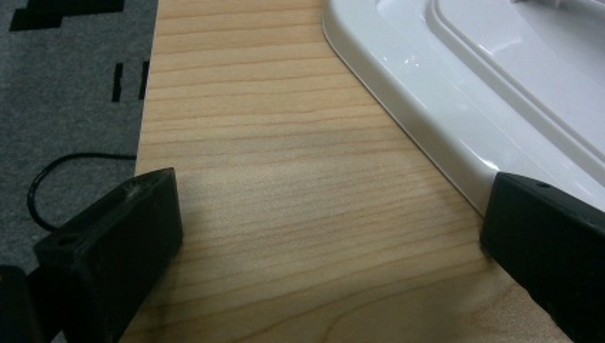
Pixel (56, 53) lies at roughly 883 millimetres from the camera.
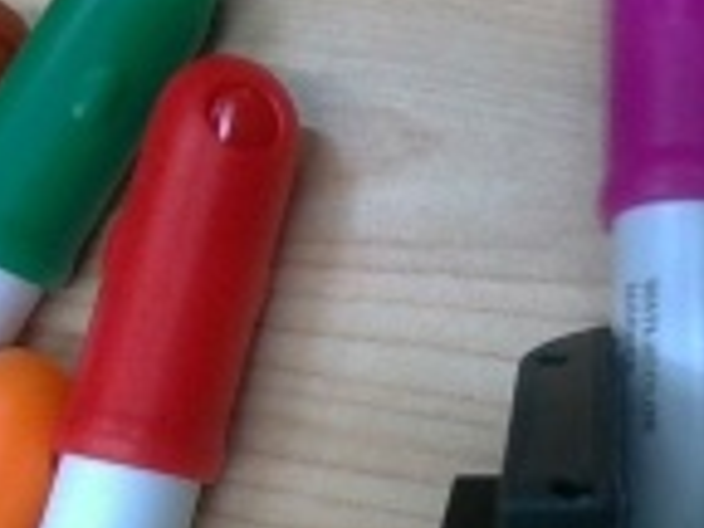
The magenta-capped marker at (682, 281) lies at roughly 88 millimetres from the camera.
